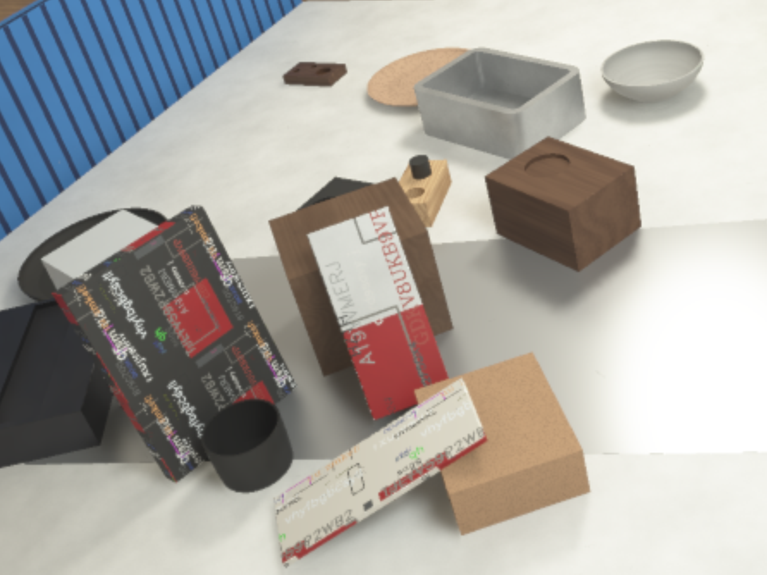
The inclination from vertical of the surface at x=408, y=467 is 71°.
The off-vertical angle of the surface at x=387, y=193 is 90°.
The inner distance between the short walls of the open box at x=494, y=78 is 12.8 cm.
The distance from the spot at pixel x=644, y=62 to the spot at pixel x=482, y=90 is 16.8 cm.
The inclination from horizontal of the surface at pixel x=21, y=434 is 89°.
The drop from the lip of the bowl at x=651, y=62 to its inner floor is 3.0 cm.
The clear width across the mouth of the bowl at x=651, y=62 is 9.4 cm.
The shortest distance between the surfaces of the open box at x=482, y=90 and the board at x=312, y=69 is 18.6 cm.
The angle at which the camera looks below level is 35°.
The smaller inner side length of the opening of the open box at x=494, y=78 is 8.3 cm.
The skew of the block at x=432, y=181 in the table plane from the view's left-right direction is 72°.
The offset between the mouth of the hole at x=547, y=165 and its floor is 0.4 cm.
